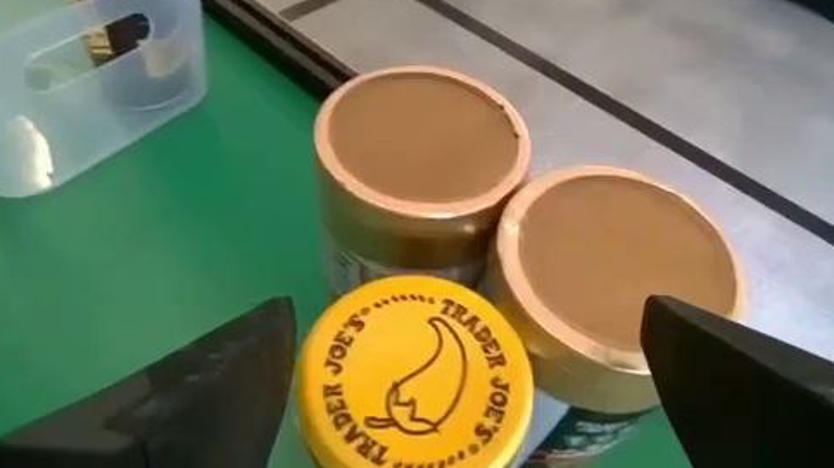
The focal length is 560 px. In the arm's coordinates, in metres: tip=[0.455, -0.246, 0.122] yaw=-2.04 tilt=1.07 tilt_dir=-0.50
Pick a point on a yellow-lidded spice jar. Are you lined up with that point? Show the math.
Yellow-lidded spice jar: at (411, 384)
Where the gripper would land if it went straight down: (465, 345)
Gap right in the image ≈ -0.010 m
Gap up in the image ≈ -0.009 m
Image right, in the arm's axes = (cos(yaw), sin(yaw)) = (cos(-2.04), sin(-2.04)) = (-0.452, -0.892)
Image up, in the arm's axes = (-sin(yaw), cos(yaw)) = (0.892, -0.452)
Move = gap right × image right + gap up × image up = -0.010 × (-0.452, -0.892) + (-0.009) × (0.892, -0.452) = (-0.004, 0.013) m
Goal = tip + move = (0.455, -0.246) + (-0.004, 0.013) = (0.451, -0.233) m
Distance to move = √((-0.004)² + 0.013²) = 0.014 m
Lined up (within 0.02 m)? 0.014 < 0.02, so yes
